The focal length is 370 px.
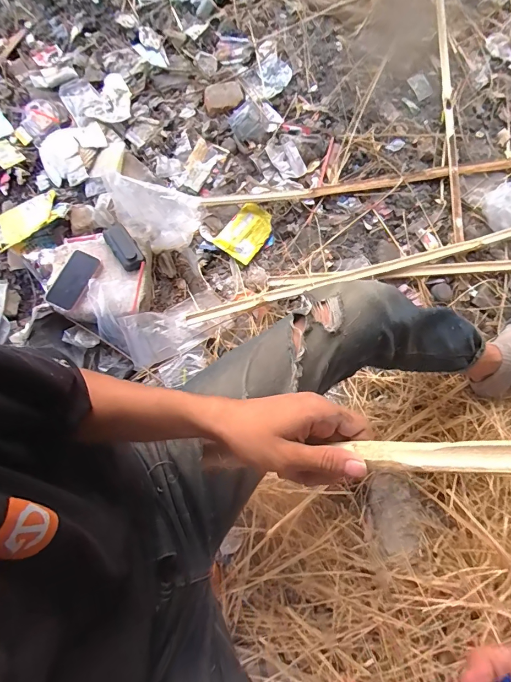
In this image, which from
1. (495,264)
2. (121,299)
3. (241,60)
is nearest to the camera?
(121,299)

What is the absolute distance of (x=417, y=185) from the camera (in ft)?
3.063

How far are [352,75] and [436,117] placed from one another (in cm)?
24.5

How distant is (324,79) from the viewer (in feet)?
3.259

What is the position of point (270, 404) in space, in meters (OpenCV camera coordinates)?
(0.013, 0.055, 0.325)

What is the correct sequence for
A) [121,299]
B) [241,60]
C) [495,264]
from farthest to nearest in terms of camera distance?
[241,60]
[495,264]
[121,299]

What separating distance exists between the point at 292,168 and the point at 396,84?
14.29 inches

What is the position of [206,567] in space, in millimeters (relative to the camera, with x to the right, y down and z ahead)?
(-65, 302, 499)

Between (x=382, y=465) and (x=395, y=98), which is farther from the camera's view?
(x=395, y=98)

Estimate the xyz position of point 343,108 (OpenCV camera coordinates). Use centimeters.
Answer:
(23.0, -60.5, 97.4)

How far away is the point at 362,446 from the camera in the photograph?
306 mm

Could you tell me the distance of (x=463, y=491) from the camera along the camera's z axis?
795mm

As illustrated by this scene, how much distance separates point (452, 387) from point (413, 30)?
915mm

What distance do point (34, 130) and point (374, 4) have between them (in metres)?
0.931

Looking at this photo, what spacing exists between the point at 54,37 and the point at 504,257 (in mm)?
1277

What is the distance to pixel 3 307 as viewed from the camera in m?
0.828

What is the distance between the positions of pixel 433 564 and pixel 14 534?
795 millimetres

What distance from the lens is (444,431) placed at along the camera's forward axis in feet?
2.622

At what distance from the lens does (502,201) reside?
891 mm

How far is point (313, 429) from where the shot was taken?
312 millimetres

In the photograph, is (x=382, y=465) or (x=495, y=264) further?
(x=495, y=264)

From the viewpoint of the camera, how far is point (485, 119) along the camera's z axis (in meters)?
0.982
